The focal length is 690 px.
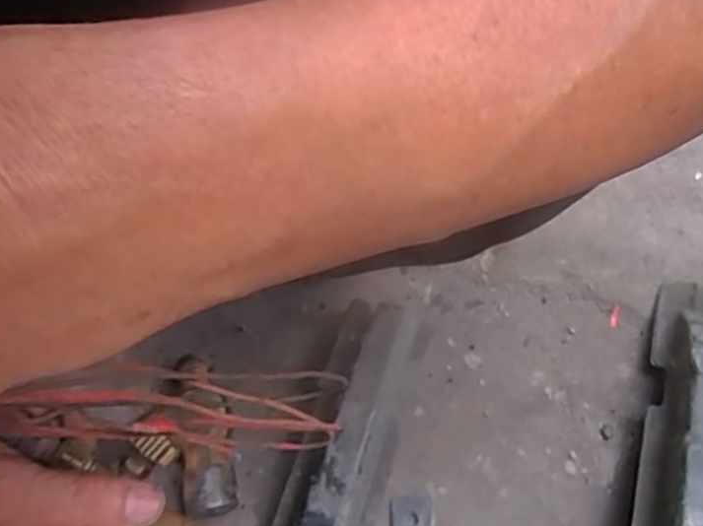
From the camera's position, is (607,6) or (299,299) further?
(299,299)

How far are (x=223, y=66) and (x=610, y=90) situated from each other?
0.083 metres

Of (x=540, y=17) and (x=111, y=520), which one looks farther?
(x=111, y=520)

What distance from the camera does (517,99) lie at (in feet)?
0.434

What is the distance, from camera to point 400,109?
0.121 meters

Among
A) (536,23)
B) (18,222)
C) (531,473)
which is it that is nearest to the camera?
(18,222)

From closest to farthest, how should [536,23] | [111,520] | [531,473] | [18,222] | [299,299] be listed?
[18,222], [536,23], [111,520], [531,473], [299,299]

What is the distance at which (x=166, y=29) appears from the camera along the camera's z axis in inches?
4.26

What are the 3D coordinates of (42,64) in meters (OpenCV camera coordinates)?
(-0.042, -0.028, 0.100)

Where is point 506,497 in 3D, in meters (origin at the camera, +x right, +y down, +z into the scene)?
(0.123, 0.182, 0.539)

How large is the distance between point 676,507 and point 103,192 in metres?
0.467

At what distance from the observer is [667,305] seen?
0.555 m

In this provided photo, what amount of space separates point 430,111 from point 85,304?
0.066m

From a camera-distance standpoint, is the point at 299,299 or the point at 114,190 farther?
the point at 299,299

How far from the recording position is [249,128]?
0.363 feet

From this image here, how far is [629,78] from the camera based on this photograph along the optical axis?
0.468 ft

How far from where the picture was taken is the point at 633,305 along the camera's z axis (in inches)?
22.23

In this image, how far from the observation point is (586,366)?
0.561 m

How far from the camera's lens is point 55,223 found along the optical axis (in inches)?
4.01

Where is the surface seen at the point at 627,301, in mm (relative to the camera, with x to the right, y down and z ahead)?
(236, 33, 566)

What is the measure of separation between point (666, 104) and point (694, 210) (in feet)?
1.541

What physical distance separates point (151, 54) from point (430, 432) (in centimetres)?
49.2

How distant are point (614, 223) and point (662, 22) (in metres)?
0.464
